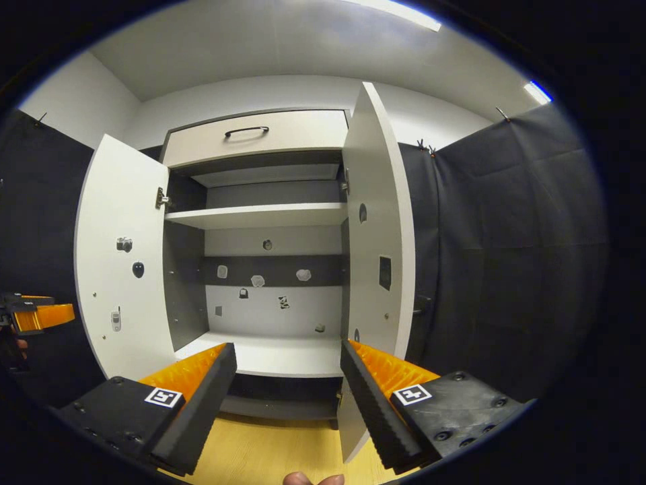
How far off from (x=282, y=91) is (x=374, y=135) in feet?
4.377

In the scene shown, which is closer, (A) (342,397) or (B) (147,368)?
(B) (147,368)

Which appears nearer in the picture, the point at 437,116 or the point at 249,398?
the point at 249,398

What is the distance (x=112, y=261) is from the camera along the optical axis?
0.261 meters

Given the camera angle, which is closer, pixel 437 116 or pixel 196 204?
pixel 196 204

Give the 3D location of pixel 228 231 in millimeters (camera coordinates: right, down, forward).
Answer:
(-343, -48, 730)

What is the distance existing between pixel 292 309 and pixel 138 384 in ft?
2.361

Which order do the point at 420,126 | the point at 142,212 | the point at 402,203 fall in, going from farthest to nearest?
1. the point at 420,126
2. the point at 142,212
3. the point at 402,203

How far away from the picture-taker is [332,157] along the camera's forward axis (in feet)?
1.698

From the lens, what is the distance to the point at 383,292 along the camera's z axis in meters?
0.252

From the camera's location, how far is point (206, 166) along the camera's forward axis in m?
0.476

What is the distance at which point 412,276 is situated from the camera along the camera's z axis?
0.203 metres

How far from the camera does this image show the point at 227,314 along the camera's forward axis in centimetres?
70.4

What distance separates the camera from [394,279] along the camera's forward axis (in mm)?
221

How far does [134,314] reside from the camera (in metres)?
0.308

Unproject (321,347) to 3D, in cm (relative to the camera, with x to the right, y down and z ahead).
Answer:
(0.7, 38.5, 62.3)

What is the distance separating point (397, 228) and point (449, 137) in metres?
1.558

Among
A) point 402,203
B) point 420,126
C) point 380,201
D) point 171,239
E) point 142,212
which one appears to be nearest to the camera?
point 402,203

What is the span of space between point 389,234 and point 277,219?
39.8 cm

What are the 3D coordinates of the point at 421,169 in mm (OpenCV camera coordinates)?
(587, -472, 1095)

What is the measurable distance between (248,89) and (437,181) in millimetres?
1394

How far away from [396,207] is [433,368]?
118.8 cm

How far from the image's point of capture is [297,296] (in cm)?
74.5
